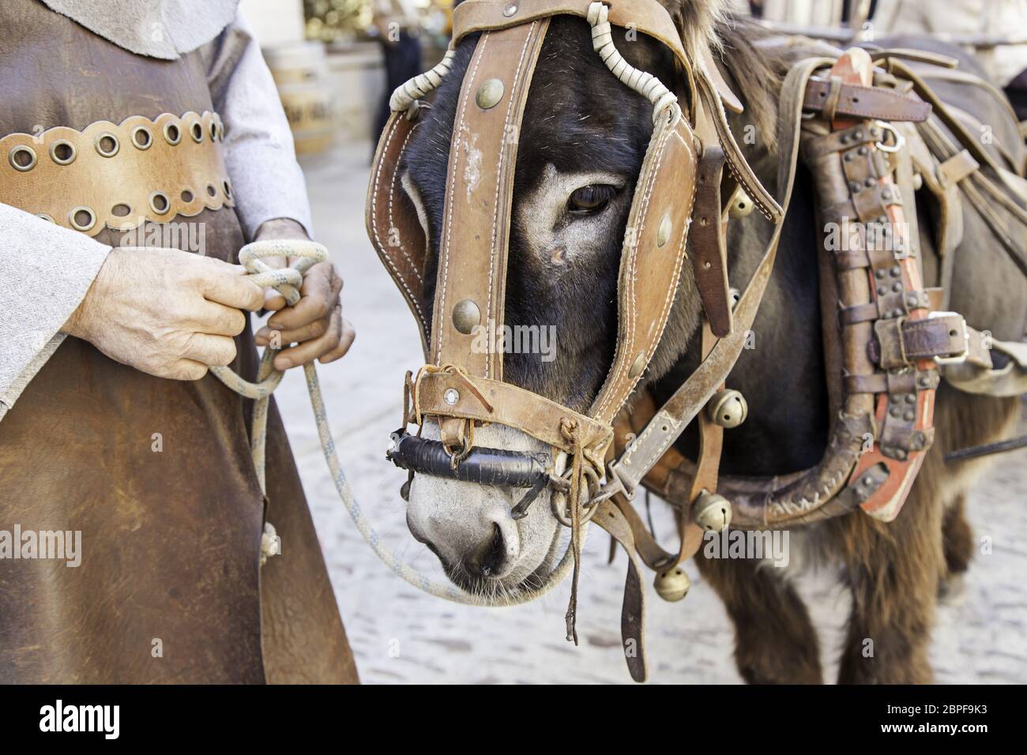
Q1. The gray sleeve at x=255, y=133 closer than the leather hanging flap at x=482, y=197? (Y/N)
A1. N

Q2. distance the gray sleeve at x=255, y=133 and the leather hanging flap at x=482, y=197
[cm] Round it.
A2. about 34 cm

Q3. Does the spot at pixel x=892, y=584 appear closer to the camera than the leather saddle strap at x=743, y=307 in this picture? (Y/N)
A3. N

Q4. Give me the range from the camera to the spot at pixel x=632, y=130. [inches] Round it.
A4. about 38 in

